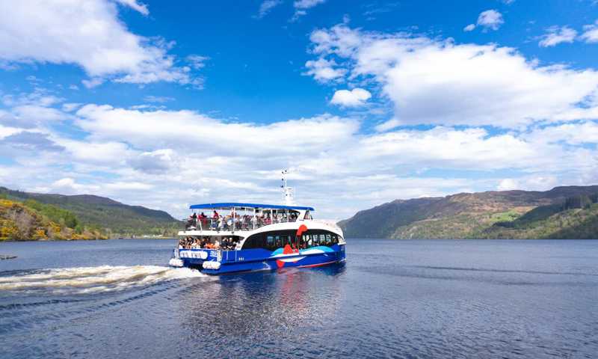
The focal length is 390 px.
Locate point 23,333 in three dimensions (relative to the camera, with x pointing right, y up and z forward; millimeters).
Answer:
(-15108, -8466, 21344)

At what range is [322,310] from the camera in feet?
97.1

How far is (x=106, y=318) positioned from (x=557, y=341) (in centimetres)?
2763

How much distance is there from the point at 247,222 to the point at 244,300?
16188mm

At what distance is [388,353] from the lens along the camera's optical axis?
20.4m

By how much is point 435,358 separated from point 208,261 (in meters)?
29.3

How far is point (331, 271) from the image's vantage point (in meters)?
53.9

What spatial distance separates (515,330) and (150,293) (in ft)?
91.0

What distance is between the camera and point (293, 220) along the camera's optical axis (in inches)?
2138

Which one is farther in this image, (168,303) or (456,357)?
(168,303)

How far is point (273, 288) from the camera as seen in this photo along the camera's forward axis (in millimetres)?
38219

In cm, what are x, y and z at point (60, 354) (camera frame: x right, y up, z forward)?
(-1143, -842, 1869)

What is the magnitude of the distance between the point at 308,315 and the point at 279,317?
2.26 m

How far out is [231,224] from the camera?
4559 cm

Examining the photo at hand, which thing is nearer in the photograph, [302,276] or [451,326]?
[451,326]

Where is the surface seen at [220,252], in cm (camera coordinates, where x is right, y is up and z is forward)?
(-885, -818, 4366)

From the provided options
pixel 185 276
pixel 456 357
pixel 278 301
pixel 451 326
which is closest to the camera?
pixel 456 357

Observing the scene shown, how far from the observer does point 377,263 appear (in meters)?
73.2

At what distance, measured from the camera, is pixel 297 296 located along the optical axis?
34.6m

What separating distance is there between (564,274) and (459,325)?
1605 inches

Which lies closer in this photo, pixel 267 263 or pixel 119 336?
pixel 119 336

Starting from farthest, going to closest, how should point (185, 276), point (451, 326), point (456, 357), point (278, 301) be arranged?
1. point (185, 276)
2. point (278, 301)
3. point (451, 326)
4. point (456, 357)

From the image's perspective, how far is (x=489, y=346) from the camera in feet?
71.1
